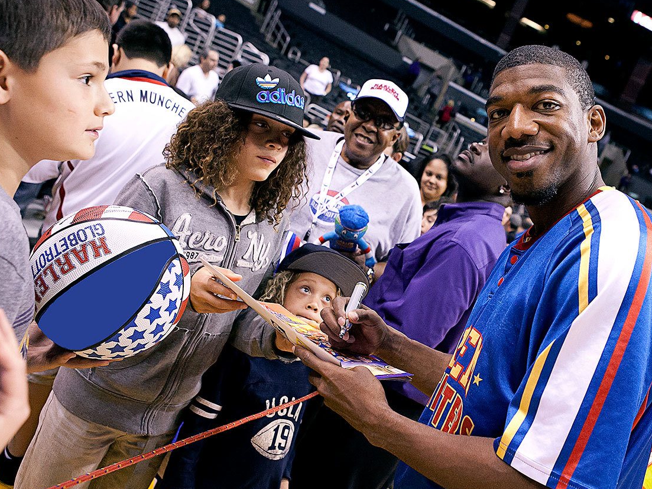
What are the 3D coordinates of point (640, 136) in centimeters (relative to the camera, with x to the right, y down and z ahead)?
(1122, -386, 2133)

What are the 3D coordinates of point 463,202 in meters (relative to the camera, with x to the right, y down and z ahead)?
(0.67, -0.21, 2.91)

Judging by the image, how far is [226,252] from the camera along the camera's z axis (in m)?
2.04

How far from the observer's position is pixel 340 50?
19.7 metres

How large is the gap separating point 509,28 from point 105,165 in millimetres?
24133

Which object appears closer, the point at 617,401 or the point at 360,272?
the point at 617,401

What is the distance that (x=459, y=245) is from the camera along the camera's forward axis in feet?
8.09

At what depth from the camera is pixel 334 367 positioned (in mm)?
1464

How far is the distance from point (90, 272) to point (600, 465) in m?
1.22

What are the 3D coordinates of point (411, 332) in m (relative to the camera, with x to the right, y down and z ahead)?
(0.36, 0.37, 2.48)

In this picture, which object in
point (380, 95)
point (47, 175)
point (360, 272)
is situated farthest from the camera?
point (380, 95)

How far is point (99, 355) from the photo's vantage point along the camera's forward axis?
1543 mm

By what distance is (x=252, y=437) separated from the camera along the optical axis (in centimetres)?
221

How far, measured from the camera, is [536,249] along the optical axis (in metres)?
1.39

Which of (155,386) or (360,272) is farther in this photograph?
(360,272)

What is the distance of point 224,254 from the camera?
2.04 metres

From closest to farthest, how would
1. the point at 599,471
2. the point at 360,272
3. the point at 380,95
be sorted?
the point at 599,471, the point at 360,272, the point at 380,95

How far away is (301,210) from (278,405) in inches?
50.5

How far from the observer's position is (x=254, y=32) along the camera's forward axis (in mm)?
16896

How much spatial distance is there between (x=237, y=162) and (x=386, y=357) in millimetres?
844

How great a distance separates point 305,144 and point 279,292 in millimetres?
591

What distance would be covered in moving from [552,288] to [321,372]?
590 mm

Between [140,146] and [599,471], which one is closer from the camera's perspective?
[599,471]
